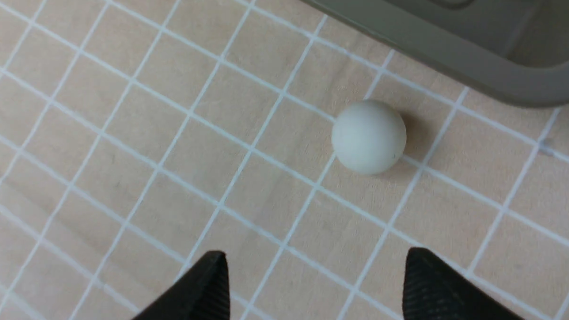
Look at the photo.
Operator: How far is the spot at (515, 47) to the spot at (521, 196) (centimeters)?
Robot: 8.4
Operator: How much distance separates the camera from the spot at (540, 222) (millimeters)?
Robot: 226
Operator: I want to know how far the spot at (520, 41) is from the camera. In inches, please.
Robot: 9.5
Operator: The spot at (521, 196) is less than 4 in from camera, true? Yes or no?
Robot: No.
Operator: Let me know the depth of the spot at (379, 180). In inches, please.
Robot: 9.8
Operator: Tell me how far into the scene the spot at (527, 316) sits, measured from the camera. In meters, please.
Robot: 0.220
